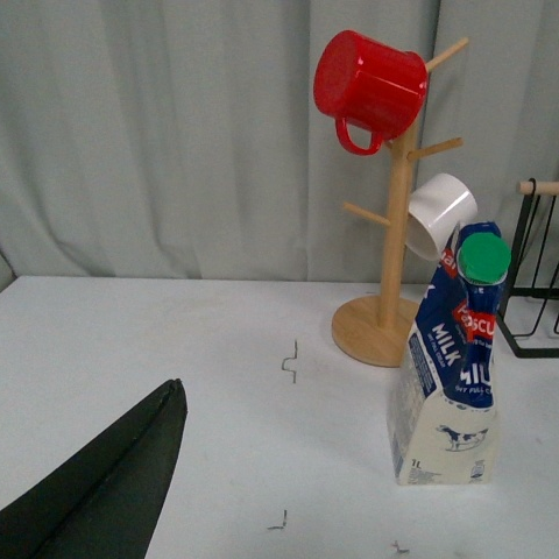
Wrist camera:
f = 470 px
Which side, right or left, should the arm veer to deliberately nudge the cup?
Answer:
right
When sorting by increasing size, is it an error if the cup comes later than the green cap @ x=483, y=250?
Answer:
no
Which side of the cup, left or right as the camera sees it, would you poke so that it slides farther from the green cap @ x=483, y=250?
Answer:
right
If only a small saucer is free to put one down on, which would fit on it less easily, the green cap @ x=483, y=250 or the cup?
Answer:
the cup
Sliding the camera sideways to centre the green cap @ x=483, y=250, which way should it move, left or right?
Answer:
right
